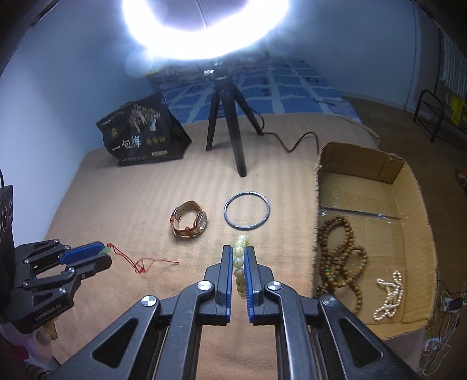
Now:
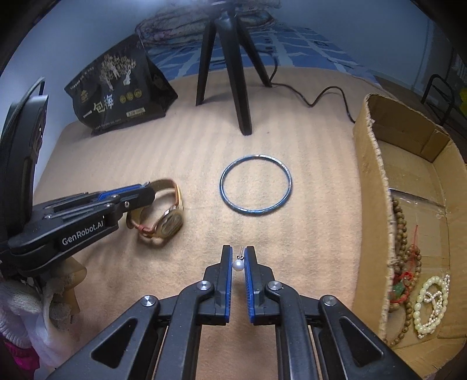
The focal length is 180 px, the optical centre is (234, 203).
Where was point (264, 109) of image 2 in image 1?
[256, 155]
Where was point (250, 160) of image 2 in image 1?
[244, 195]
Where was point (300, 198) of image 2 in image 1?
[274, 219]
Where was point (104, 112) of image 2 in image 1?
[131, 148]
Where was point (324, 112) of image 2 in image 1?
[300, 155]
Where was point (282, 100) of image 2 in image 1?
[269, 147]
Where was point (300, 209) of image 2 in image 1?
[274, 226]
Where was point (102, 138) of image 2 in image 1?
[129, 170]
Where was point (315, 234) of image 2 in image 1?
[283, 241]
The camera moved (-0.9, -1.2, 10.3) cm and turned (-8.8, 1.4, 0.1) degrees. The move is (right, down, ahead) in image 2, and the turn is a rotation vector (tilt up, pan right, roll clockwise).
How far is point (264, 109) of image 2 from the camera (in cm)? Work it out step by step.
Match in image 1: (256, 155)
Lens distortion: too large to triangulate
Depth by eye ≈ 23.1 cm
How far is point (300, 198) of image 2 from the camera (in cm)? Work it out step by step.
Match in image 1: (274, 219)
Lens distortion: small
Corrected for the turn = (274, 219) rotated by (8.8, -1.4, -0.1) degrees = (269, 191)
Shift in x = 269 - 300 = -31 px
Pixels from centre = 269 - 234 = 35 px
Depth = (focal length * move right - pixels from centre * move ahead) / shift = (180 * (-0.9) - 35 * 10.3) / (-31) = (-162 - 360.5) / (-31) = -522.5 / (-31) = 16.9 cm
